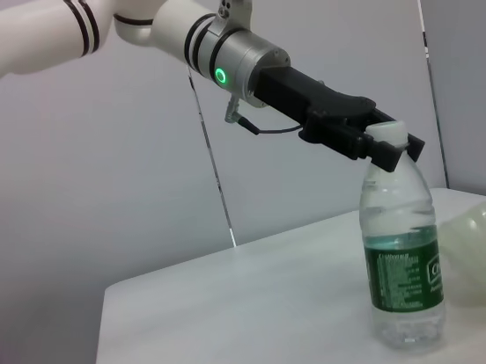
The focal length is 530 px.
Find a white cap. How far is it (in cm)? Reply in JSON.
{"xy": [392, 132], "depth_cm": 40.6}
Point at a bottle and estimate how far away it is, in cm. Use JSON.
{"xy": [398, 219], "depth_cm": 41.7}
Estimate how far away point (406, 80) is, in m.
0.915
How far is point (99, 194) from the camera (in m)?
0.825
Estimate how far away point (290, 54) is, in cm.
86.0
